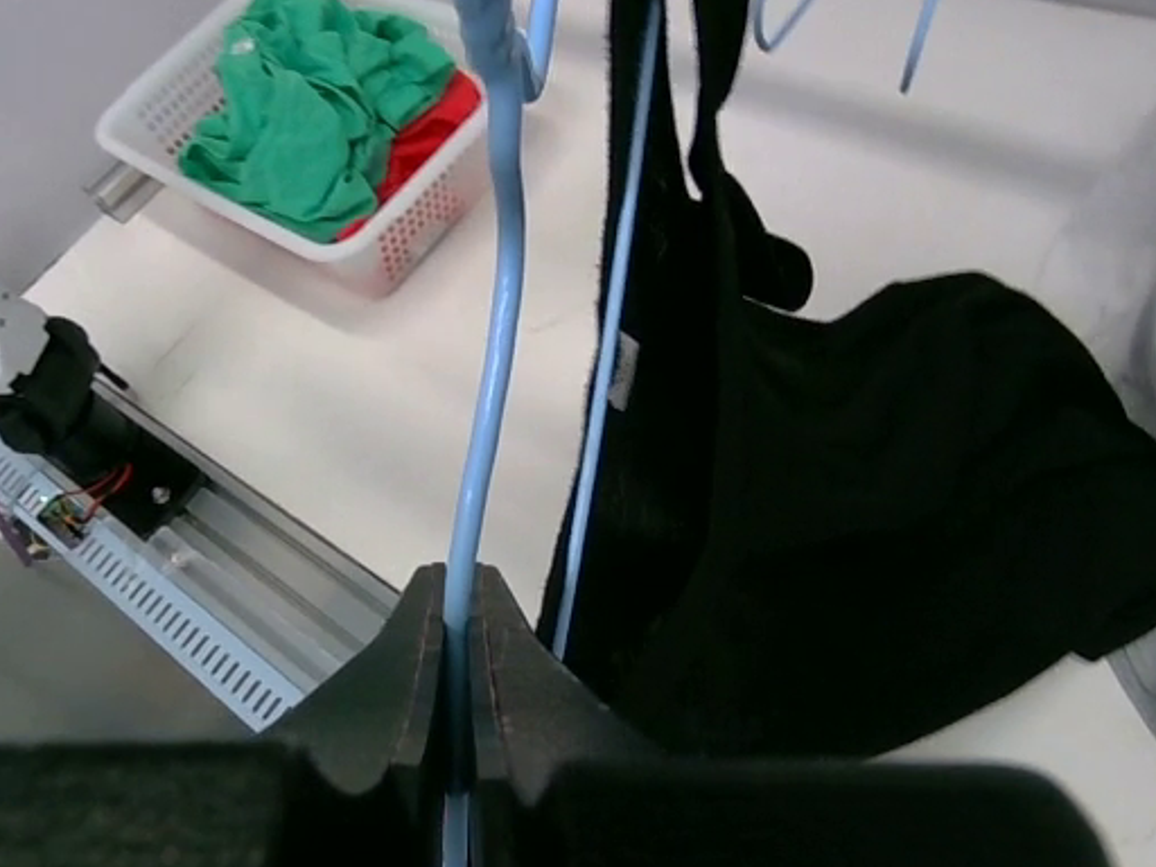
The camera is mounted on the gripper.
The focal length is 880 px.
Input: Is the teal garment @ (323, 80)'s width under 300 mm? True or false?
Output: True
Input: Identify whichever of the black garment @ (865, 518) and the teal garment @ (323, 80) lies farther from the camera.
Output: The teal garment
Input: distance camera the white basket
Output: 818 mm
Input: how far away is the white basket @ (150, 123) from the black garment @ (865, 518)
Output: 705 mm
